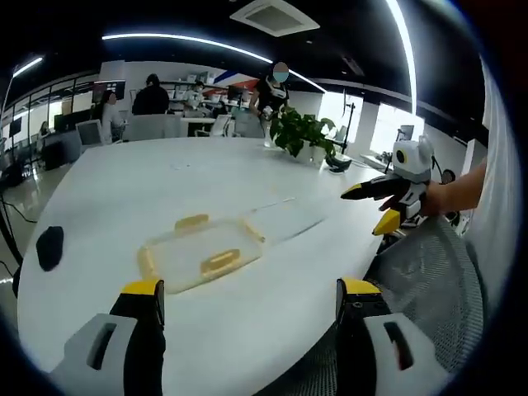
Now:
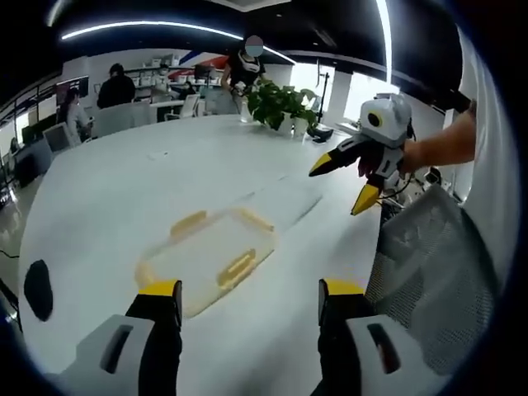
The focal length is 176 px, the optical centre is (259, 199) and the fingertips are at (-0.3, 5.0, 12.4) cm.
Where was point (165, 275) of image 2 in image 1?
[161, 260]
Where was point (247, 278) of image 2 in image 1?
[229, 274]
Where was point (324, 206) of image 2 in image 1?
[320, 229]
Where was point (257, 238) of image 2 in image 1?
[248, 244]
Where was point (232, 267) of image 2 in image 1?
[214, 259]
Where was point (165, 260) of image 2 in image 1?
[164, 249]
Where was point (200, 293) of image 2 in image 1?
[184, 280]
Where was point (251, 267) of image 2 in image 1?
[234, 266]
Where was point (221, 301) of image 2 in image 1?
[203, 286]
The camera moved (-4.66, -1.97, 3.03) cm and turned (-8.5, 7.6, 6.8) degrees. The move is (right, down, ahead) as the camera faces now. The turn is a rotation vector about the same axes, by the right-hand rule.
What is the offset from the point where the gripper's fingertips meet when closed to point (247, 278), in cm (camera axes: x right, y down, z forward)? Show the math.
Match in image 1: (229, 274)
Lens distortion: small
With the camera's turn undone = (229, 274) rotated by (8.5, -7.6, -6.8) degrees = (214, 251)
Disparity in x = 214 - 247 = -33 px
Pixels from centre = 214 - 259 = -45 px
Depth = (focal length * move right - pixels from centre * move ahead) / disparity = (176 * (-4.66) - (-45) * 3.03) / (-33) = (-820.16 - (-136.35)) / (-33) = -683.81 / (-33) = 20.7 cm
Right of the camera ~ -1.6 cm
Down from the camera ~ 10.0 cm
From the fingertips = (right, down, depth) - fingertips = (-1.6, 10.0, 20.7) - (-0.3, 5.0, 12.4) = (-1.3, 5.0, 8.3) cm
Between the fingers? no
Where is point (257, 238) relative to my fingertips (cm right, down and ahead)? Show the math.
Match in image 1: (248, 244)
Lens distortion: small
With the camera's turn undone = (248, 244) rotated by (8.5, -7.6, -6.8) degrees = (229, 220)
Disparity in x = 229 - 257 = -28 px
Pixels from centre = 229 - 259 = -30 px
Depth = (focal length * move right - pixels from centre * move ahead) / disparity = (176 * (-4.66) - (-30) * 3.03) / (-28) = (-820.16 - (-90.9)) / (-28) = -729.26 / (-28) = 26.0 cm
Right of the camera = (x - centre x) * depth / focal length = (257 - 259) * 26.0 / 176 = -0.3 cm
Down from the camera = (y - centre y) * depth / focal length = (238 - 199) * 26.0 / 176 = 5.8 cm
From the fingertips = (right, down, depth) - fingertips = (-0.3, 5.8, 26.0) - (-0.3, 5.0, 12.4) = (0.0, 0.8, 13.6) cm
Between the fingers? no
